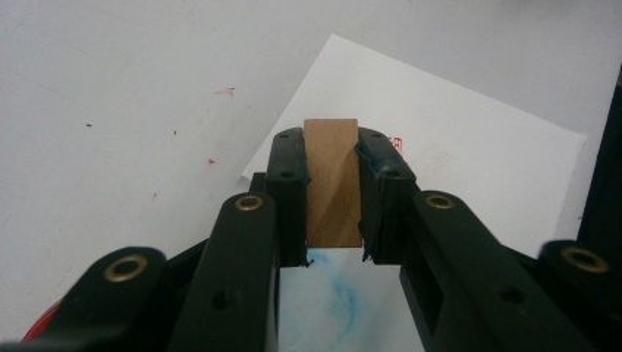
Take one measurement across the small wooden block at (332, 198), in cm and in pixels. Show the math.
Actual size: about 3.9 cm
Edges: (331, 119), (334, 246)
Size in the image = sqrt((334 - 331)^2 + (246 - 119)^2) = 127 px
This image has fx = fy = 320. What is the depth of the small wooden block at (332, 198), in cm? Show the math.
Depth = focal length * actual size / size in the image = 320 * 3.9 / 127 = 9.8 cm
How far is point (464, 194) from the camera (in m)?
0.161
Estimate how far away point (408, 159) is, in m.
0.168
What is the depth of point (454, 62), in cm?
18.4
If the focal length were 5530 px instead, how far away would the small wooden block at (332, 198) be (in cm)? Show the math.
Depth = focal length * actual size / size in the image = 5530 * 3.9 / 127 = 169.8 cm
